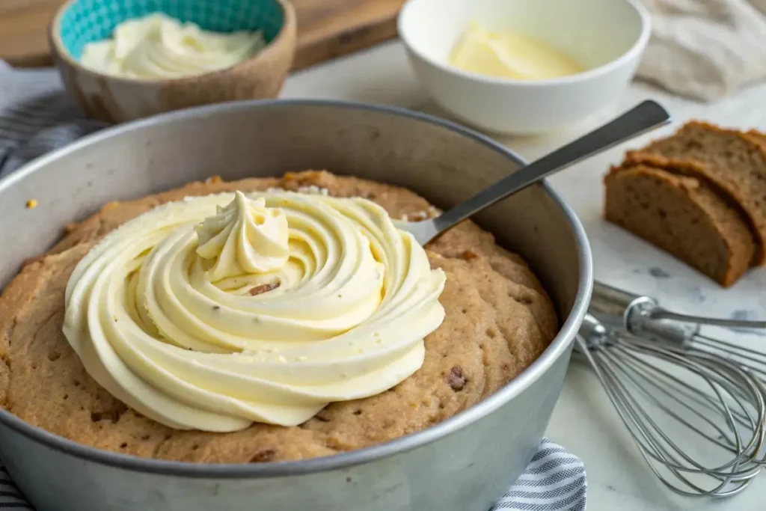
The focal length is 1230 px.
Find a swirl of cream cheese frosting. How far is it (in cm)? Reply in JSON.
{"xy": [250, 309], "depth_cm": 43.0}
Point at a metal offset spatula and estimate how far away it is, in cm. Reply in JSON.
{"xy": [545, 167], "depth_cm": 47.7}
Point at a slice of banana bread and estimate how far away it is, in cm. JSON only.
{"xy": [681, 220], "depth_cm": 54.6}
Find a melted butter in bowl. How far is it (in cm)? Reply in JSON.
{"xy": [511, 56], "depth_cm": 63.0}
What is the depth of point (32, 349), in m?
0.447
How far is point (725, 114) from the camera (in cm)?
65.3
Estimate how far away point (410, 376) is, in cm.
42.6
